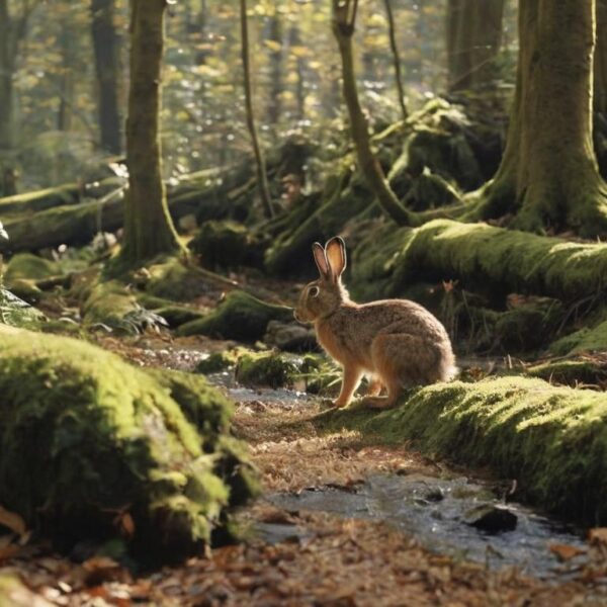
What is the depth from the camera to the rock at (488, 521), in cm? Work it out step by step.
Edge pixels: (464, 517), (518, 522)
Physical size across the line of sight ≈ 27.7 cm
Size in pixels = √((518 − 464)² + (522 − 517)²) = 54 px
Focal length ≈ 1090 px
Distance = focal length × physical size ÷ size in pixels = 1090 × 27.7 ÷ 54 = 559.1 cm
